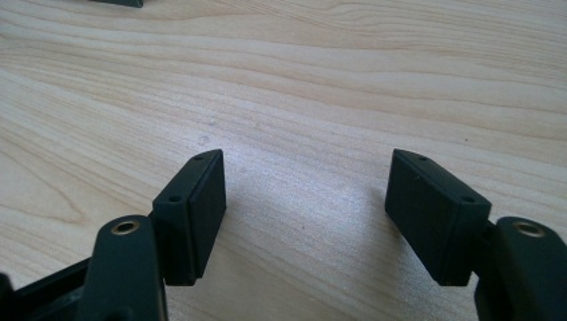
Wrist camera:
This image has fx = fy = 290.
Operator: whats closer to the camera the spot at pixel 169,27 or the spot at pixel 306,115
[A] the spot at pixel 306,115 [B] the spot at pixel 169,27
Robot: [A] the spot at pixel 306,115
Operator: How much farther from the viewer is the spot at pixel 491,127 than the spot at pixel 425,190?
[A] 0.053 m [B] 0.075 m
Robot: [A] 0.053 m
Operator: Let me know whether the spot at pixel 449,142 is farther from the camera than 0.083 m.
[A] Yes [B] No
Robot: [A] Yes
